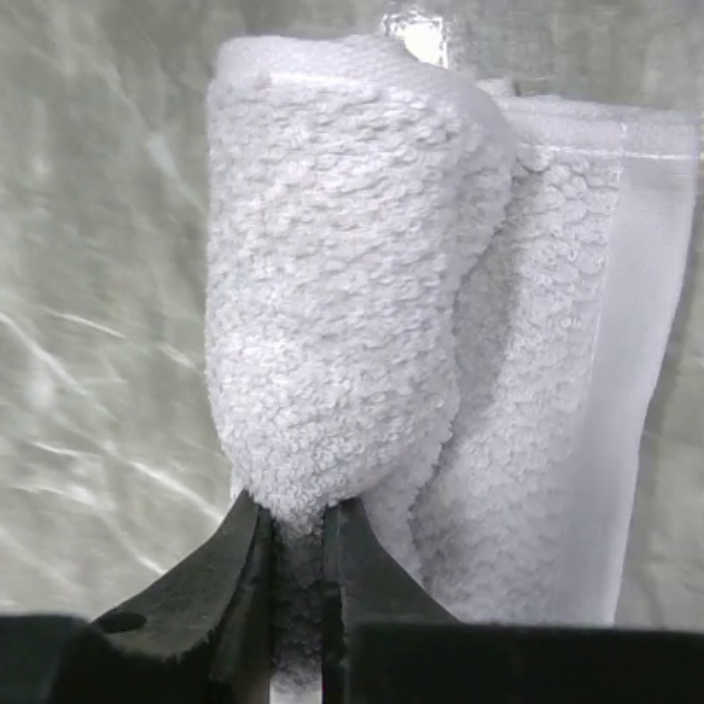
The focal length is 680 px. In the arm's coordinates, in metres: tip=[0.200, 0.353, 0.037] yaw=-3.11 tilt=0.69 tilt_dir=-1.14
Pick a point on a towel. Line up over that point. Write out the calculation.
Towel: pixel (447, 255)
Where the gripper would land: (339, 461)
Error right in the image: about 0.032 m
Error up in the image: about 0.052 m
Image right, in the arm's axes = (cos(yaw), sin(yaw)) = (cos(-3.11), sin(-3.11)) = (-1.000, -0.032)
Image up, in the arm's axes = (-sin(yaw), cos(yaw)) = (0.032, -1.000)
Move = error right * image right + error up * image up = 0.032 * (-1.000, -0.032) + 0.052 * (0.032, -1.000) = (-0.030, -0.053) m
Target = tip + move = (0.200, 0.353) + (-0.030, -0.053) = (0.170, 0.300) m
Distance to move = sqrt((-0.030)^2 + (-0.053)^2) = 0.061 m
Lined up to begin with (within 0.02 m)? 0.061 >= 0.02, so no
